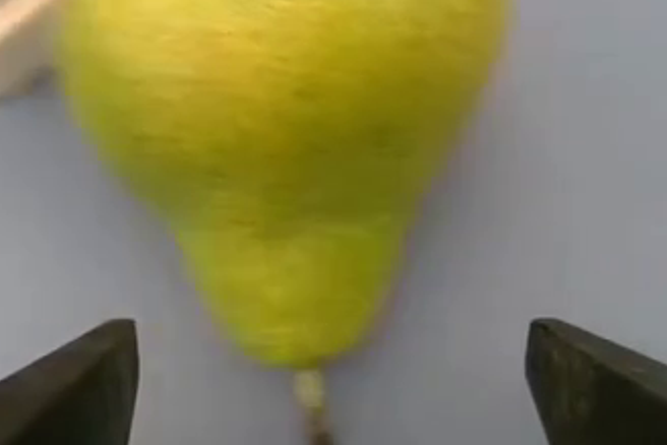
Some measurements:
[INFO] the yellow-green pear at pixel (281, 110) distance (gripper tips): 0.04 m
